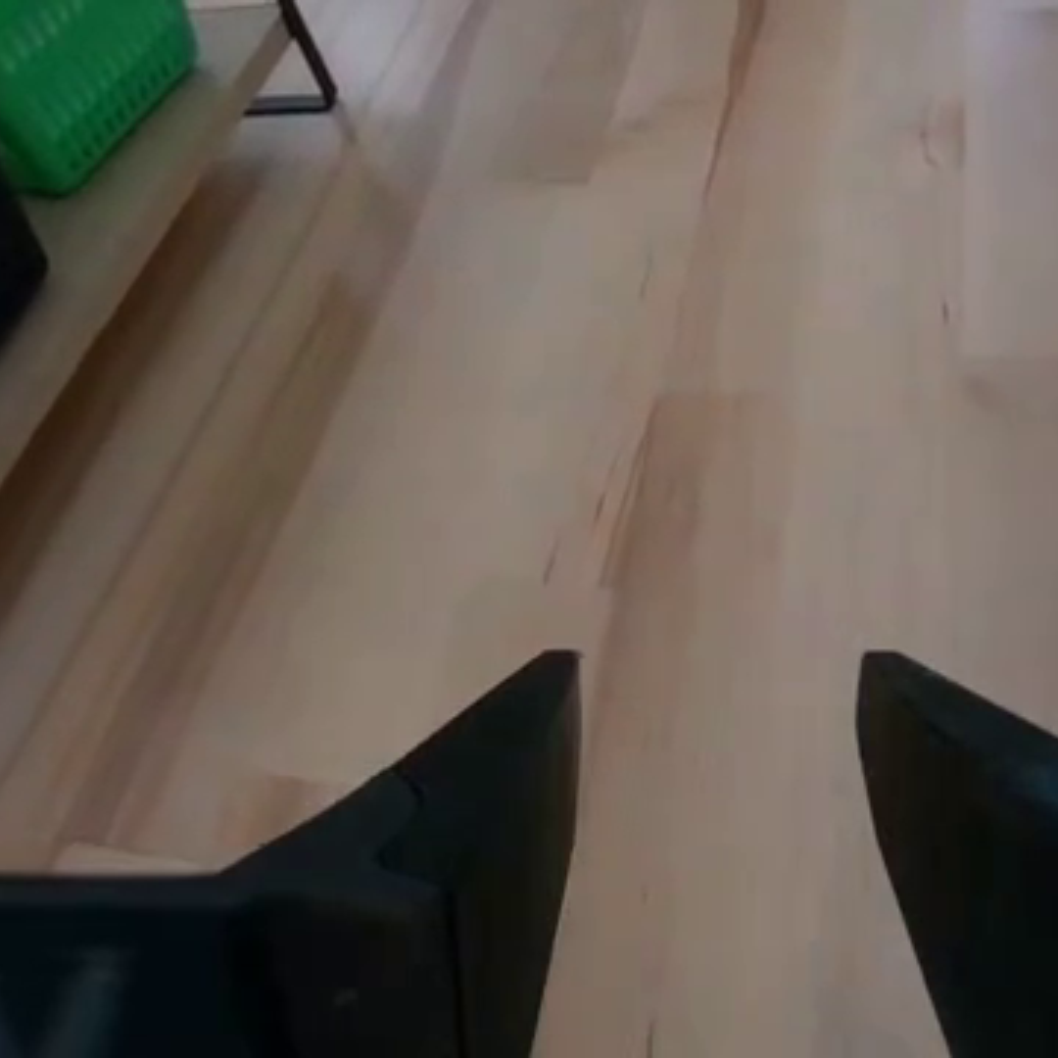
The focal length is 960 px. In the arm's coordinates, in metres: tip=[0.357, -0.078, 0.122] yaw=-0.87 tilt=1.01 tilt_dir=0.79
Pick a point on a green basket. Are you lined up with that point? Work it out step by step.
Green basket: at (69, 63)
Spot straight below the gripper: (778, 977)
Error right in the picture ≈ -0.208 m
Error up in the picture ≈ 0.263 m
Picture right, in the arm's axes = (cos(yaw), sin(yaw)) = (cos(-0.87), sin(-0.87)) = (0.645, -0.764)
Picture up, in the arm's axes = (-sin(yaw), cos(yaw)) = (0.764, 0.645)
Move = error right × picture right + error up × picture up = -0.208 × (0.645, -0.764) + 0.263 × (0.764, 0.645) = (0.067, 0.329) m
New position = tip + move = (0.357, -0.078) + (0.067, 0.329) = (0.424, 0.251) m
Distance to move = √(0.067² + 0.329²) = 0.336 m
Lined up (within 0.02 m)? 0.336 ≥ 0.02, so no
